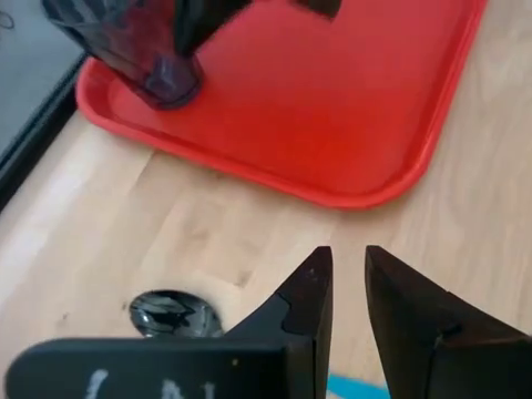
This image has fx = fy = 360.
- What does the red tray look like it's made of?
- Smooth plastic
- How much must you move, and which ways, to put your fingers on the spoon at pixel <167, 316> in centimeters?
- Left by 11.5 cm, down by 10.6 cm, forward by 11.3 cm.
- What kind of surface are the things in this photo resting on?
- They are on a light-coloured wooden surface, such as a tabletop.
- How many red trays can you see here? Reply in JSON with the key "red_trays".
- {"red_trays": 1}
